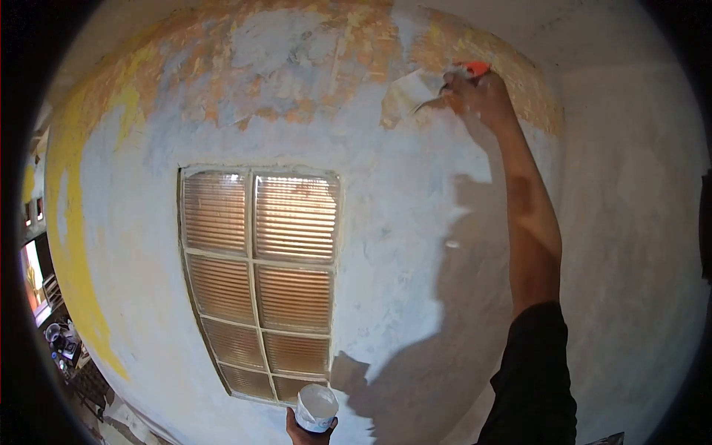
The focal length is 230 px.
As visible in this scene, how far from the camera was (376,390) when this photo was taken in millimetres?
551

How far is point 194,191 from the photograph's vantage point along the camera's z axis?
14.99 inches

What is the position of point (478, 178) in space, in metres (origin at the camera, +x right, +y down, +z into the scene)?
(0.237, -0.099, 0.444)

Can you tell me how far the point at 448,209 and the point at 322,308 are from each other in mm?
352

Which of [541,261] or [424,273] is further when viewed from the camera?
[424,273]

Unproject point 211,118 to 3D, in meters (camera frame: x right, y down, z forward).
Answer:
(-0.310, -0.208, 0.336)

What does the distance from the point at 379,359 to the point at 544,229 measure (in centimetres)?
49.5

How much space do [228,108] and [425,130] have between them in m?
0.394

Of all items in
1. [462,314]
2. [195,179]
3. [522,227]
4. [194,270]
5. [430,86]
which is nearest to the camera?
[522,227]

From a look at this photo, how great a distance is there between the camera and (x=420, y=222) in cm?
45.0

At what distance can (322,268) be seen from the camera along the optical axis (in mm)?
469

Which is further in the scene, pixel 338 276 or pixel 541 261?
pixel 338 276

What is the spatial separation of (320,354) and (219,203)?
1.449 ft

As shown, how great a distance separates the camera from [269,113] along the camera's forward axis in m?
0.358

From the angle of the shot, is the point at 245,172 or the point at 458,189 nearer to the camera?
the point at 245,172

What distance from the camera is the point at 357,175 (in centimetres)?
40.9

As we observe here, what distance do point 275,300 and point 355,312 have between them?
18.8 cm

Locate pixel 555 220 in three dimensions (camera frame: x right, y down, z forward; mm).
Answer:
(246, -4, 225)

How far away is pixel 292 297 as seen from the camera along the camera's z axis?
18.81 inches

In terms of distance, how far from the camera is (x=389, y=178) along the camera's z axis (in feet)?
1.378

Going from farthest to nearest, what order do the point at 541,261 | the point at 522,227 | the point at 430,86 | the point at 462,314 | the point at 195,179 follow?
the point at 462,314 → the point at 195,179 → the point at 430,86 → the point at 522,227 → the point at 541,261

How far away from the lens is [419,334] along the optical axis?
0.521 metres

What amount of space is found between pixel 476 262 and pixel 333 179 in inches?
14.80
